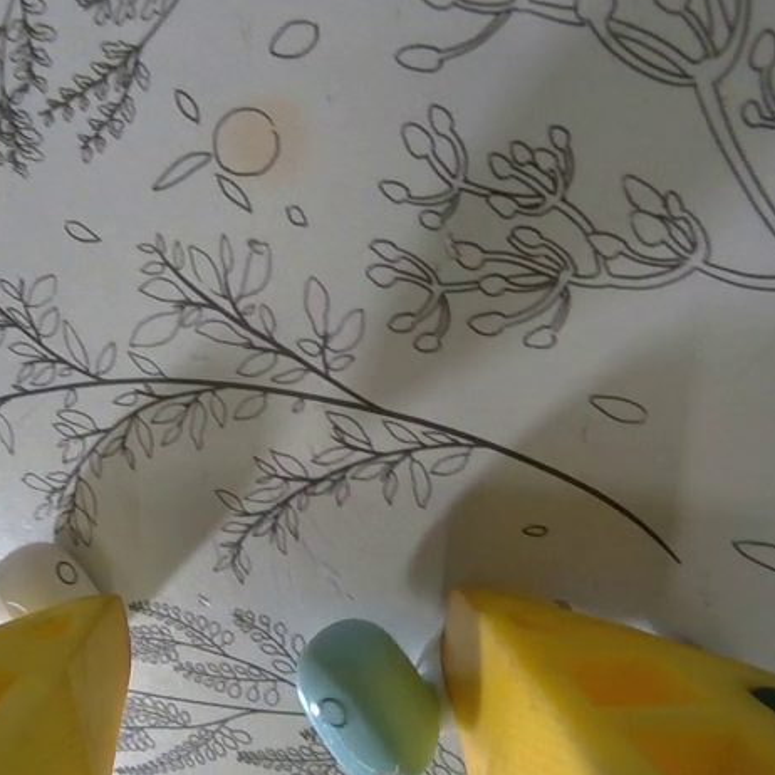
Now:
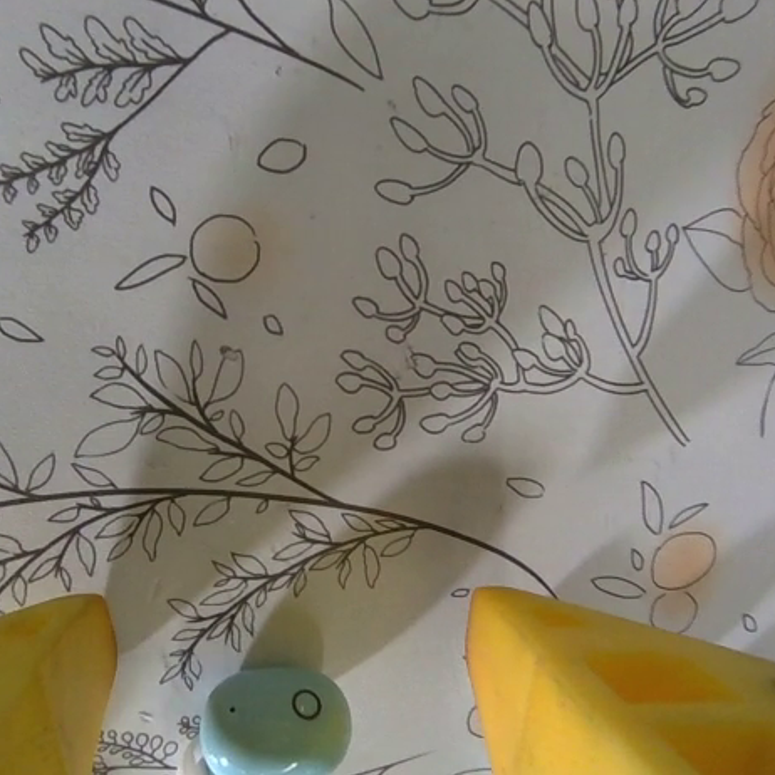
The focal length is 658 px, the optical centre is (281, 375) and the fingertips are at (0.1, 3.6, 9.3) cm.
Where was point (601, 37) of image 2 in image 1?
out of view
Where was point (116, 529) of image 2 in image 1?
[167, 416]
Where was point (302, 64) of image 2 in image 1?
out of view
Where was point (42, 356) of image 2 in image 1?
[100, 254]
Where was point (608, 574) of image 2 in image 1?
[759, 539]
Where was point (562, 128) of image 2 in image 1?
out of view
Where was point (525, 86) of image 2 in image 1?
out of view
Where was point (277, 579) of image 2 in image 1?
[318, 484]
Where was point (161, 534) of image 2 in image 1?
[206, 424]
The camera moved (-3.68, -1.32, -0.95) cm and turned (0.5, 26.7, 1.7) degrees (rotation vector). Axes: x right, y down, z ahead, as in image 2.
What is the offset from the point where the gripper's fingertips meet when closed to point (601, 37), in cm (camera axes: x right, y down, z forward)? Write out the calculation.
Match in image 1: out of view, so can't triangulate
Depth: about 8.8 cm
Right of the camera = (x - centre x) * depth / focal length = (601 - 281) * 8.8 / 658 = 4.3 cm
Down from the camera = (y - centre y) * depth / focal length = (37 - 375) * 8.8 / 658 = -4.5 cm
From the fingertips = (right, down, depth) - fingertips = (4.3, -4.5, 8.8) - (0.1, 3.6, 9.3) = (4.2, -8.1, -0.5) cm
If I closed now, would that point be between the fingertips? no
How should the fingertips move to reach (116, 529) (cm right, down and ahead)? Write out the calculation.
Match in image 1: (167, 416)
Lens distortion: small
Corrected for the turn = (167, 416) rotated by (-0.5, -26.7, -1.7) degrees = (-205, 441)
Parallax in x = -205 - 116 = -321 px
Pixels from centre = -205 - 281 = -486 px
Depth = (focal length * move right - pixels from centre * move ahead) / parallax = (658 * (-3.68) - (-486) * (-0.95)) / (-321) = (-2421.44 - 461.7) / (-321) = -2883.14 / (-321) = 9.0 cm
Right of the camera = (x - centre x) * depth / focal length = (116 - 281) * 9.0 / 658 = -2.3 cm
Down from the camera = (y - centre y) * depth / focal length = (529 - 375) * 9.0 / 658 = 2.1 cm
From the fingertips = (right, down, depth) - fingertips = (-2.3, 2.1, 9.0) - (0.1, 3.6, 9.3) = (-2.4, -1.5, -0.3) cm
If I closed now, would that point be between the fingertips? maybe
